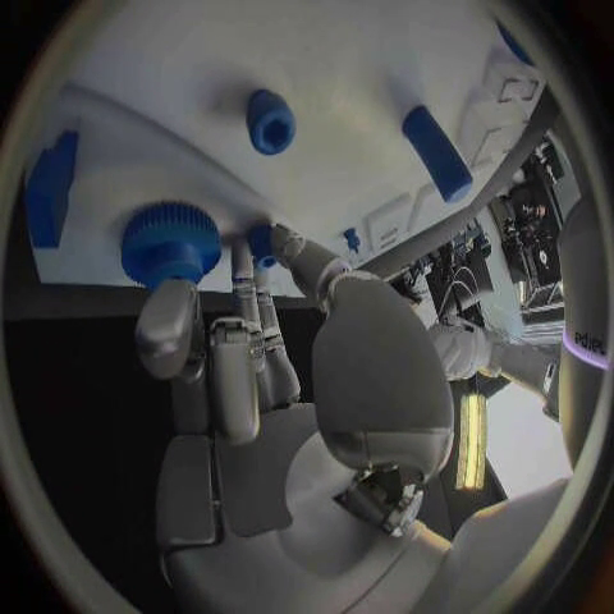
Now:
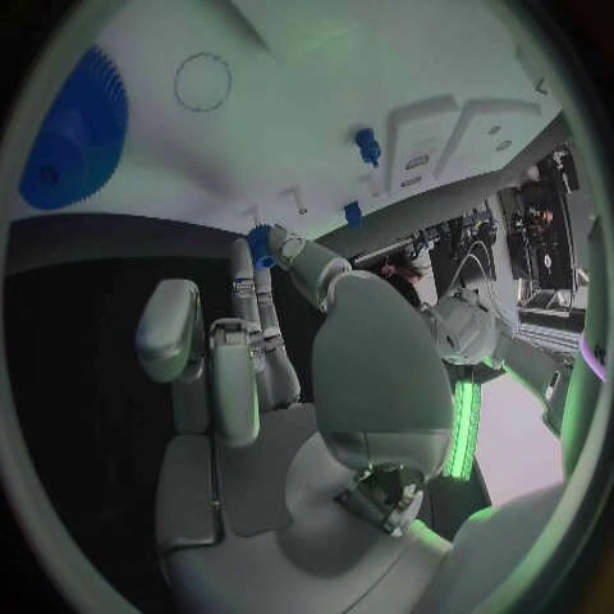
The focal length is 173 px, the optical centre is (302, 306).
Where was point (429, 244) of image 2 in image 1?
[424, 270]
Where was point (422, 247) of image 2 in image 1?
[419, 273]
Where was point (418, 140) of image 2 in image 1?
[387, 223]
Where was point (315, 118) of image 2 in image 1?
[317, 233]
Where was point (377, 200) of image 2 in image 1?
[365, 257]
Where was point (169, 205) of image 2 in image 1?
[222, 285]
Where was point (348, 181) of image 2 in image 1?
[341, 254]
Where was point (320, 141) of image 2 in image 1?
[320, 241]
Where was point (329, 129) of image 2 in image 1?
[326, 235]
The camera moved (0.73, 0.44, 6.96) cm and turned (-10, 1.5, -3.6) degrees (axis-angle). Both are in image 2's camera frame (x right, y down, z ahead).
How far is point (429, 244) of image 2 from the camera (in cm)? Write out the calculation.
Match in image 1: (424, 270)
Lens distortion: too large to triangulate
Depth by eye ≈ 111.0 cm
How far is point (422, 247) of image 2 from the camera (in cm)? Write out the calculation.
Match in image 1: (419, 273)
Lens distortion: too large to triangulate
Depth by eye ≈ 116.1 cm
